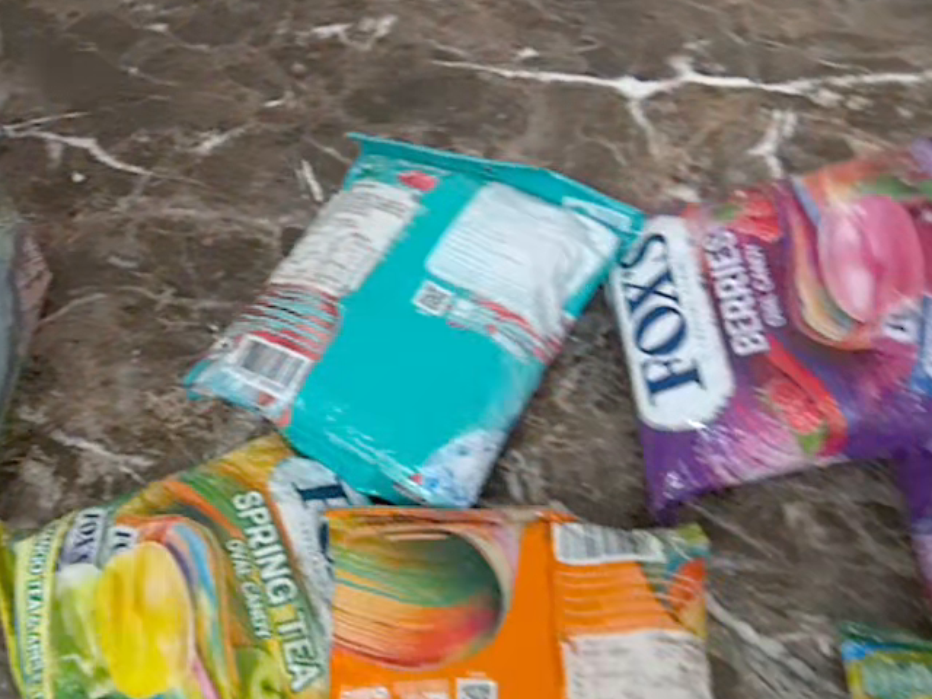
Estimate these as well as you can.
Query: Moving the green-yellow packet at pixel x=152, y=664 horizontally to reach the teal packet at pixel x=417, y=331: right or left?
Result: Right
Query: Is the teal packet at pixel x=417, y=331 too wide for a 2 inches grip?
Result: Yes
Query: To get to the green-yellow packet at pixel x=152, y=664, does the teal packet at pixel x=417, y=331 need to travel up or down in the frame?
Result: Down
